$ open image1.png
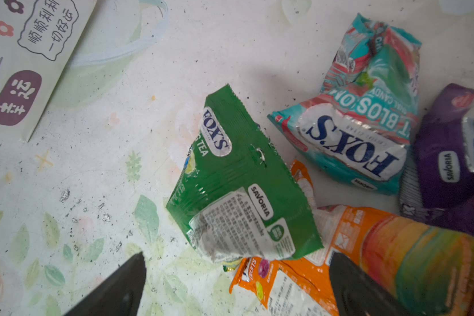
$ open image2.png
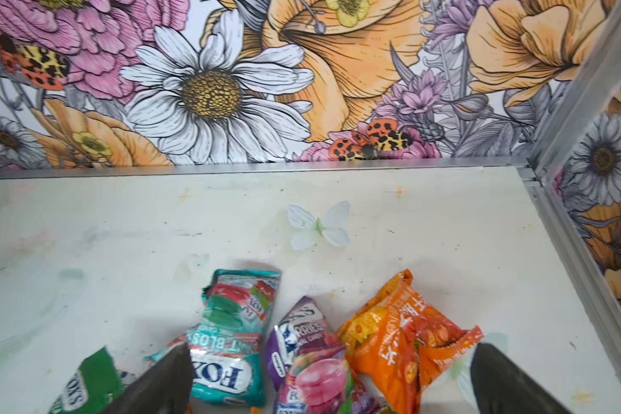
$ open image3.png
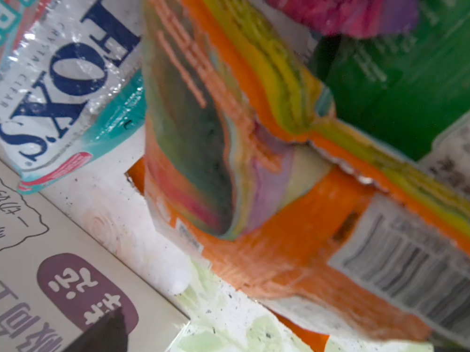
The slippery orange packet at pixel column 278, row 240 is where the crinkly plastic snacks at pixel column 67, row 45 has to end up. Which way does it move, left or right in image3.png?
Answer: right
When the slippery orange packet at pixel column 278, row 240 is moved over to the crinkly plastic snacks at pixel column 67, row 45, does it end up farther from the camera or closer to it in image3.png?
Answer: farther
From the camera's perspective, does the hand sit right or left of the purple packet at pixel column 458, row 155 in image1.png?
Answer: left
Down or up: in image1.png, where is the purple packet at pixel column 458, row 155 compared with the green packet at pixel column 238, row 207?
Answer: up
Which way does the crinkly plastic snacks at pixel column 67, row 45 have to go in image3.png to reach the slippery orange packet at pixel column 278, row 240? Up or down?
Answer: down
